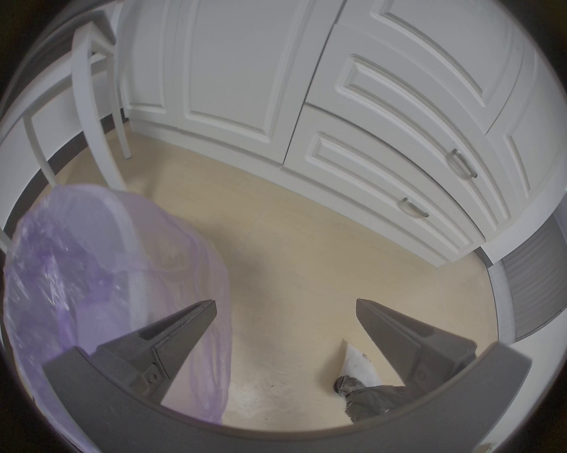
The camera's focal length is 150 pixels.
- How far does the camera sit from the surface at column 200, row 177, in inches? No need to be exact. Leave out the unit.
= 17
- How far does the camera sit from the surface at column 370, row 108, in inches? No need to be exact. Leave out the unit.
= 9
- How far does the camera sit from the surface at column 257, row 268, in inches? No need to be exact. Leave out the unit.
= 13
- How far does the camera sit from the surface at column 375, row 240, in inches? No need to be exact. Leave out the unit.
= 19
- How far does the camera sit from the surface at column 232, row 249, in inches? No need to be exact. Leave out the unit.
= 13
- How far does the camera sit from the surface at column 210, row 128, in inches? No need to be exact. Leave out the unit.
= 15
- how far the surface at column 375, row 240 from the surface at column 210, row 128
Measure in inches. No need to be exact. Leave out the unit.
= 25
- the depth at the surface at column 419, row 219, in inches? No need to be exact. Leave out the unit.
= 15
